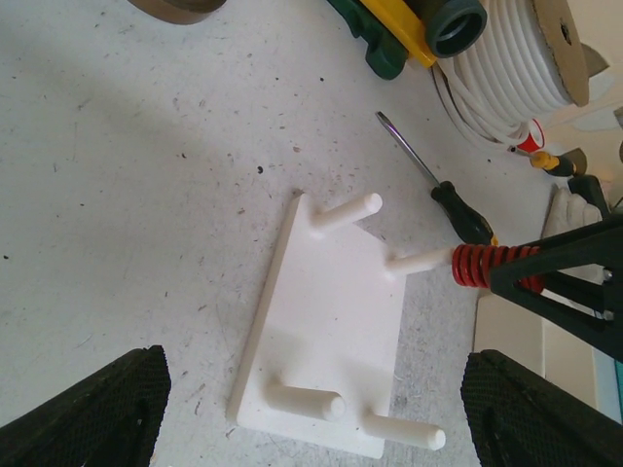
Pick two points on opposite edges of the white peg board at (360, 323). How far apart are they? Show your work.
Actual size ~ 15.5 cm
Opposite edges: (330, 448), (380, 242)
Size in the image = sqrt((380 - 330)**2 + (448 - 242)**2) = 212 px
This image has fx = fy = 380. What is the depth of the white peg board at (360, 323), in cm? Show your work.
Distance = focal length * actual size / size in the image = 380 * 15.5 / 212 = 27.8 cm
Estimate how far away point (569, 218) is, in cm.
59.0
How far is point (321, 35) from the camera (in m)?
0.365
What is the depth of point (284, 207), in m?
0.283
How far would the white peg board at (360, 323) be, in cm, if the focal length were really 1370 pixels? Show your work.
Distance = focal length * actual size / size in the image = 1370 * 15.5 / 212 = 100.2 cm
